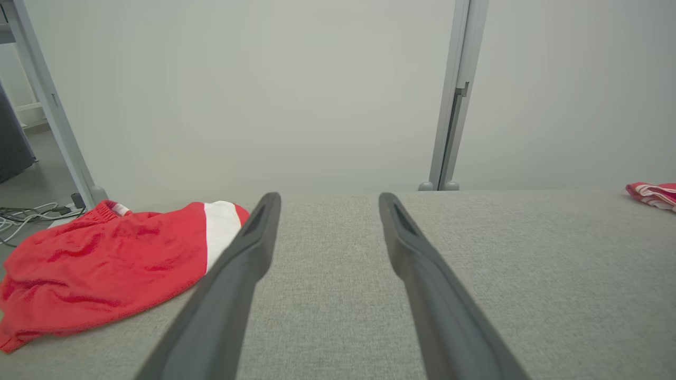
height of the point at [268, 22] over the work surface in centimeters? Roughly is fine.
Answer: 27
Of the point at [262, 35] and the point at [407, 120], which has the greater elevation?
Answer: point at [262, 35]
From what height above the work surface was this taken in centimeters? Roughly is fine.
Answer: 19
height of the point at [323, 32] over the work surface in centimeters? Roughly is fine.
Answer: 25
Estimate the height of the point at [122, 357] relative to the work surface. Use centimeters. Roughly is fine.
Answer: 0
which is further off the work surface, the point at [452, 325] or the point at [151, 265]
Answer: point at [452, 325]
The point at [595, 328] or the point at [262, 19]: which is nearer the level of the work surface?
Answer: point at [595, 328]
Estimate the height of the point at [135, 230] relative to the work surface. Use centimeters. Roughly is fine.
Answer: 4
